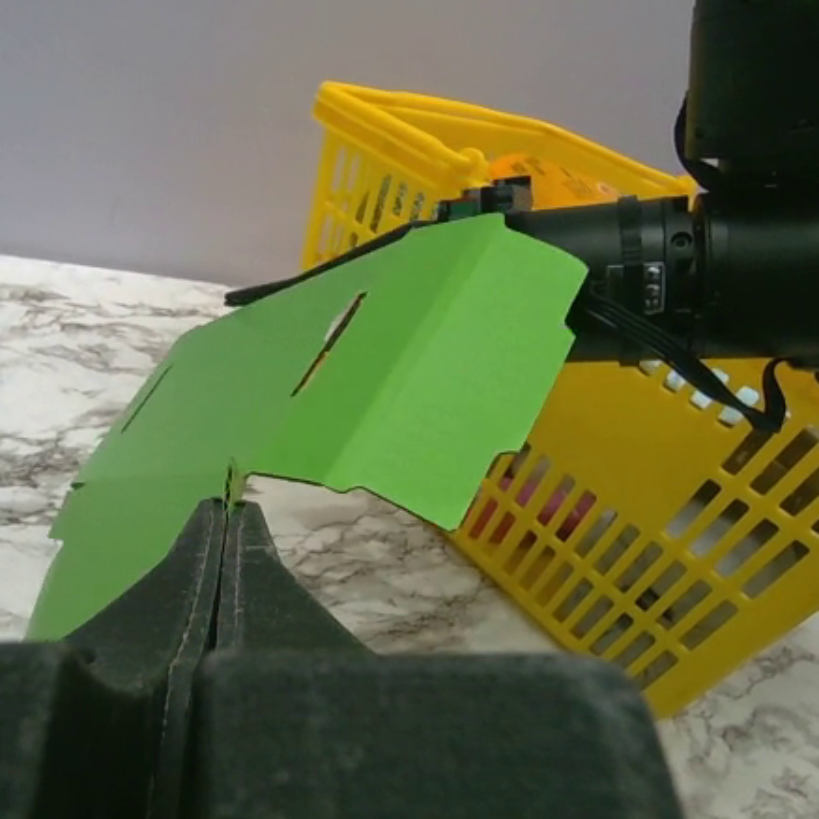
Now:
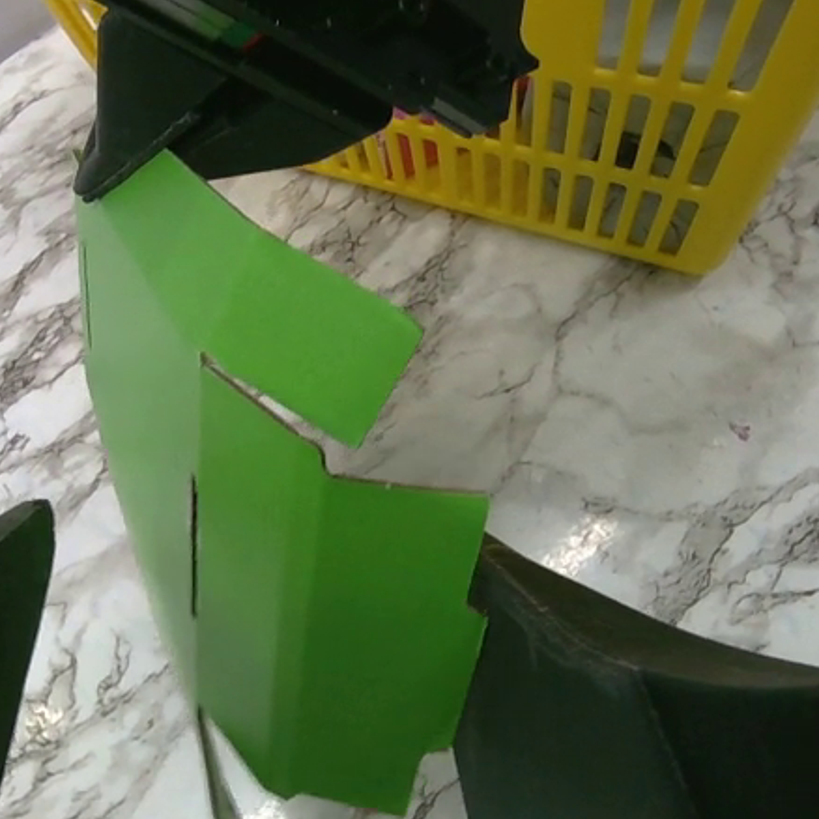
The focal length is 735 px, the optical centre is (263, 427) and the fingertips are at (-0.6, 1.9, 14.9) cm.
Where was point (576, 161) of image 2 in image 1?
[609, 585]
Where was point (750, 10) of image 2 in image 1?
[776, 549]
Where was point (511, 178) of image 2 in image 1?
[553, 573]
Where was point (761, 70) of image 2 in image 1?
[765, 589]
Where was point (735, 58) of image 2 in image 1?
[752, 573]
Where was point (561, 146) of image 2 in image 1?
[605, 570]
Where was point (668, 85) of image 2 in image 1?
[703, 567]
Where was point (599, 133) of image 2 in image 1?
[636, 575]
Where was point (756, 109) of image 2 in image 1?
[750, 612]
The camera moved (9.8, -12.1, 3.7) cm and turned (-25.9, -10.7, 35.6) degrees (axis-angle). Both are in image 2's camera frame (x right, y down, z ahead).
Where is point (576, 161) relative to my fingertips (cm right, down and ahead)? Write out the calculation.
Same point in image 1: (609, 585)
Lens distortion: small
Corrected for the turn = (609, 585) rotated by (25.9, 10.7, -35.6) degrees = (747, -67)
Shift in y = -67 − 161 = -228 px
Pixels from centre = -67 − 427 = -494 px
Depth = (focal length × move down − pixels from centre × move ahead) ÷ shift = (735 × (-12.1) − (-494) × 3.7) ÷ (-228) = (-8893.5 − (-1827.8)) ÷ (-228) = -7065.7 ÷ (-228) = 31.0 cm
Right of the camera ≈ 13.4 cm
Down from the camera ≈ -11.3 cm
Offset = (right, down, depth) − fingertips = (13.4, -11.3, 31.0) − (-0.6, 1.9, 14.9) = (14.0, -13.2, 16.1) cm
Would the fingertips close on that exact spot? no
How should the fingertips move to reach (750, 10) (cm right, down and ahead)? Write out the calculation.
Same point in image 1: (776, 549)
Lens distortion: small
Corrected for the turn = (776, 549) rotated by (25.9, 10.7, -35.6) degrees = (956, -277)
Shift in y = -277 − 10 = -287 px
Pixels from centre = -277 − 427 = -704 px
Depth = (focal length × move down − pixels from centre × move ahead) ÷ shift = (735 × (-12.1) − (-704) × 3.7) ÷ (-287) = (-8893.5 − (-2604.8)) ÷ (-287) = -6288.7 ÷ (-287) = 21.9 cm
Right of the camera ≈ 14.7 cm
Down from the camera ≈ -12.6 cm
Offset = (right, down, depth) − fingertips = (14.7, -12.6, 21.9) − (-0.6, 1.9, 14.9) = (15.3, -14.5, 7.0) cm
Would the fingertips close on that exact spot? no
